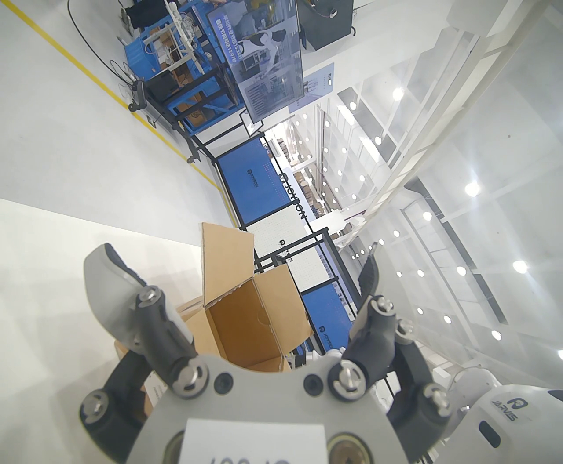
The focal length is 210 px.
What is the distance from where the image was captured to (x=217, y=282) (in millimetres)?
334

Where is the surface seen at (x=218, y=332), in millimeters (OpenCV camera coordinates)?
(-143, 274, 588)

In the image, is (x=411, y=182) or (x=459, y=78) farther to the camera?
(x=411, y=182)

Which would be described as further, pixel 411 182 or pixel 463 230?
pixel 411 182

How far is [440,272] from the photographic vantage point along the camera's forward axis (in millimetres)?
5382

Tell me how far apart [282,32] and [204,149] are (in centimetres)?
200.7

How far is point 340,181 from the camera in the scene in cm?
623.5

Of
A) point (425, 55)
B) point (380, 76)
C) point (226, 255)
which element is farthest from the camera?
point (380, 76)

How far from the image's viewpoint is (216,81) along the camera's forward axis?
2438 mm

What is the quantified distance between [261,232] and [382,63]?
337.7 centimetres

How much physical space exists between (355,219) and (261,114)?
174.14 inches

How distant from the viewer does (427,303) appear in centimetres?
569.5

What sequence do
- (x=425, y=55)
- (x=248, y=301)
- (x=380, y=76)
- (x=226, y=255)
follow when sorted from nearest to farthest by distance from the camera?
(x=226, y=255)
(x=248, y=301)
(x=425, y=55)
(x=380, y=76)

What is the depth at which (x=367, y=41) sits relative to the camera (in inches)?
111.10

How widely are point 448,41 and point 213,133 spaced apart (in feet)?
13.043

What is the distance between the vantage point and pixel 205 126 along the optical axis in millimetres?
3065

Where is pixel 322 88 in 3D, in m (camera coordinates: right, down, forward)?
(0.893, -2.458, 3.439)

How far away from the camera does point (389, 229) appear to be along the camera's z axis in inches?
246.37

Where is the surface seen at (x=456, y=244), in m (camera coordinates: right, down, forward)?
(4.377, 0.202, 4.720)

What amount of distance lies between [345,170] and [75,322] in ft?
21.384

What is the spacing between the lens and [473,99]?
3.331m

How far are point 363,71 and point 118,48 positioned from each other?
137.68 inches

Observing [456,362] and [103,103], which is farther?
[456,362]
